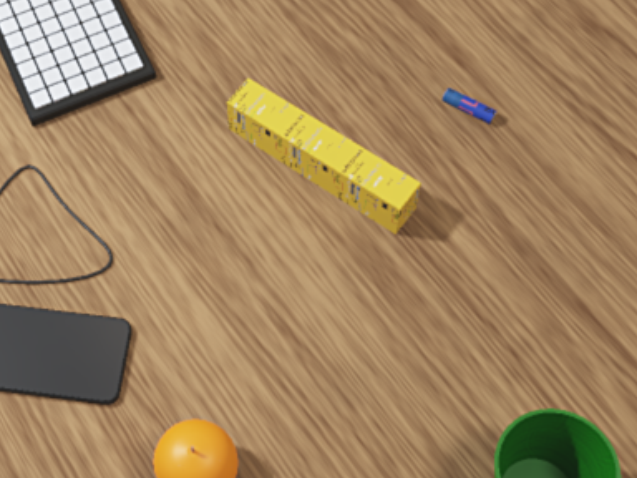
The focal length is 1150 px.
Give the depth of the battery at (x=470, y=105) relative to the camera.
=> The camera sees the battery at (x=470, y=105) at a depth of 42.6in.
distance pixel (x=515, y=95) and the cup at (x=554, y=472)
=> The vector from pixel (x=515, y=95) to the cup at (x=554, y=472) has a length of 14.2in.
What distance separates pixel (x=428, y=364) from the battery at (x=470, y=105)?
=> A string stretched from pixel (x=428, y=364) to the battery at (x=470, y=105) would measure 10.0in.
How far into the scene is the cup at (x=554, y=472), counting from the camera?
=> In camera coordinates, the cup at (x=554, y=472) has a depth of 37.1in.
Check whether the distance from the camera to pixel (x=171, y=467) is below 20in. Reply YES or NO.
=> NO.
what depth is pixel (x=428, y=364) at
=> Seen from the camera, pixel (x=428, y=364) lies at a depth of 38.7in.
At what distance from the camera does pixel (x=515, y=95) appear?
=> Pixel (x=515, y=95) appears at a camera distance of 43.5in.
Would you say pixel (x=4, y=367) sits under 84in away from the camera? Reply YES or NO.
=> YES.
